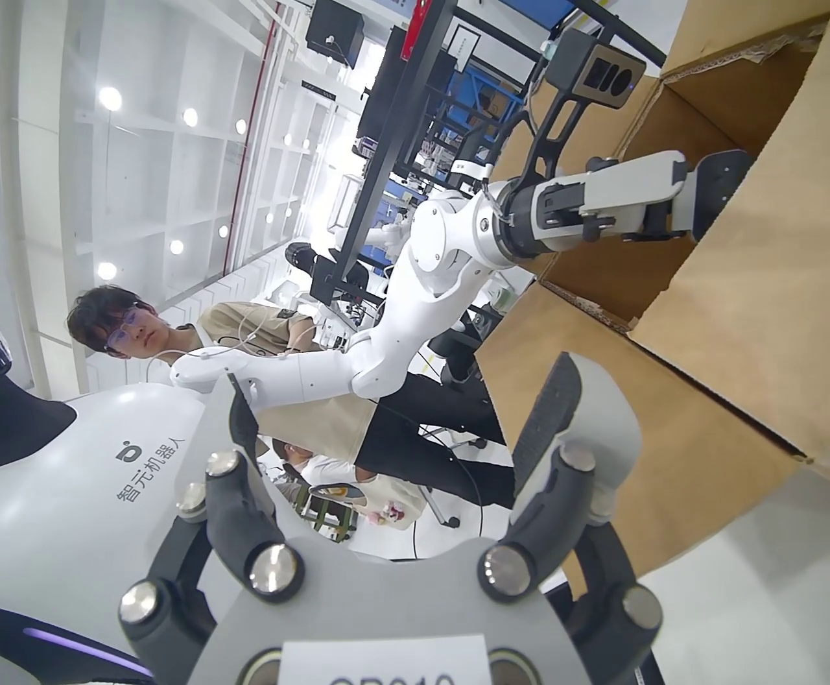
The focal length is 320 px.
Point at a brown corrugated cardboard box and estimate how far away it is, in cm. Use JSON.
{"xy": [730, 396], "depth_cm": 14.3}
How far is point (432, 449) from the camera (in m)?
1.093
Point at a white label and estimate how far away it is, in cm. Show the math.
Position in the image: (428, 660)
Opposite edges: (281, 660), (487, 660)
Span in pixels = 487 - 281 = 206 px
Actual span ≈ 3.3 cm
Depth = focal length * actual span / span in pixels = 320 * 3.3 / 206 = 5.1 cm
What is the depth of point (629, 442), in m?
0.076
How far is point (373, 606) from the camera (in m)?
0.054
